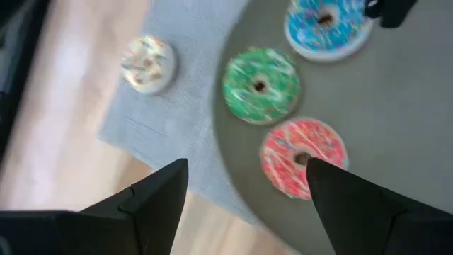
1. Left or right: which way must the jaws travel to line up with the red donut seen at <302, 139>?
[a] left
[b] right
[b] right
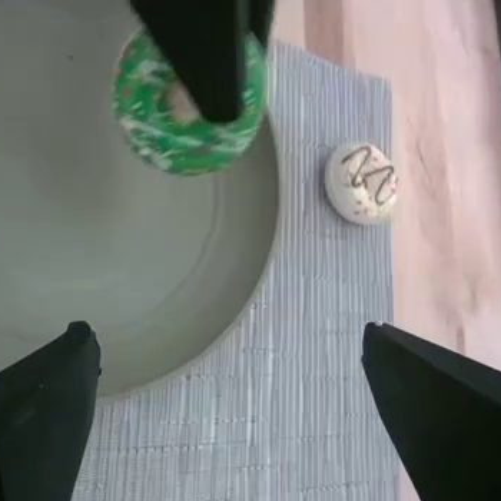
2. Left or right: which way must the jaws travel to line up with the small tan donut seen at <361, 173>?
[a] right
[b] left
[a] right
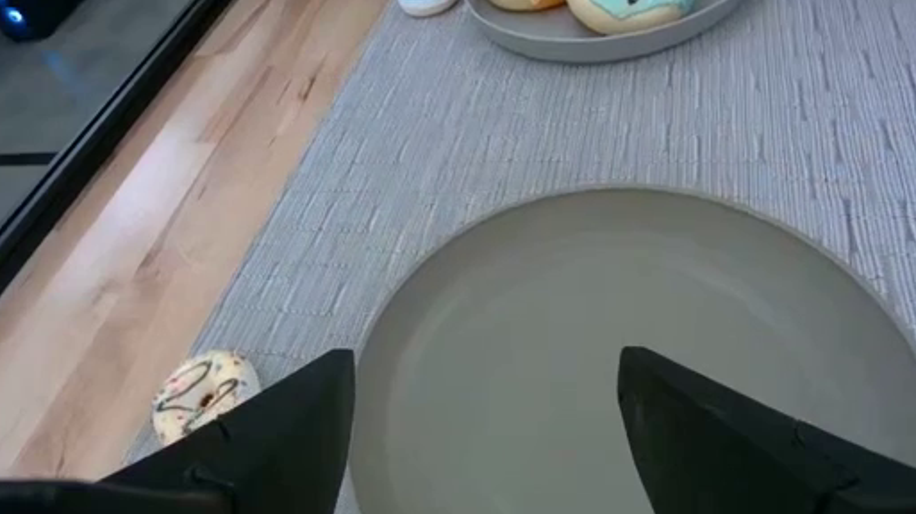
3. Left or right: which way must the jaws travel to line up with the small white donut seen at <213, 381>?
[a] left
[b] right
[a] left
